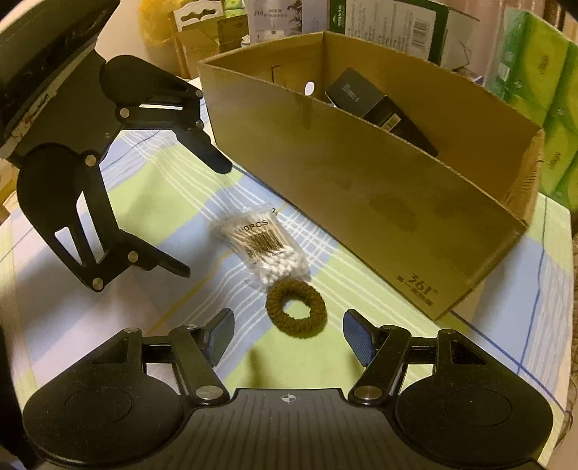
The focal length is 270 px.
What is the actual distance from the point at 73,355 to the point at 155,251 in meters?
0.16

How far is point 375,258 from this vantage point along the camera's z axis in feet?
0.70

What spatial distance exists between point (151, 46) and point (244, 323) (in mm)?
1818

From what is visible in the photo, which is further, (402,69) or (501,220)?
(402,69)

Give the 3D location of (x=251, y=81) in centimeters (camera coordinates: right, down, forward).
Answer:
(-3.0, -13.8, 18.9)

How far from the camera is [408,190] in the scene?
145mm

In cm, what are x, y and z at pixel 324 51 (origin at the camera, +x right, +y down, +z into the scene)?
(5.5, -30.5, 33.0)

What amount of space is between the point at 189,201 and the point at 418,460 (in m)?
0.30

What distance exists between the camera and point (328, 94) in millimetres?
257

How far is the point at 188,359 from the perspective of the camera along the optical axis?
0.07m

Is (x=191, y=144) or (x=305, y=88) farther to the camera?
(x=305, y=88)

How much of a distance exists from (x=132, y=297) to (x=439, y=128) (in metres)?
0.40

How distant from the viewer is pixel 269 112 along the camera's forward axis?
20.0cm

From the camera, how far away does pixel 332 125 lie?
0.522 feet

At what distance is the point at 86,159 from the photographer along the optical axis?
0.374 ft

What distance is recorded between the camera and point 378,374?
0.06 metres

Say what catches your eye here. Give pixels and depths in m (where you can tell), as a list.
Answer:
- cotton-swab bag (264, 249): 0.230 m
- hair tie (296, 308)

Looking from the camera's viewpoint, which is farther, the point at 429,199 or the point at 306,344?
the point at 306,344
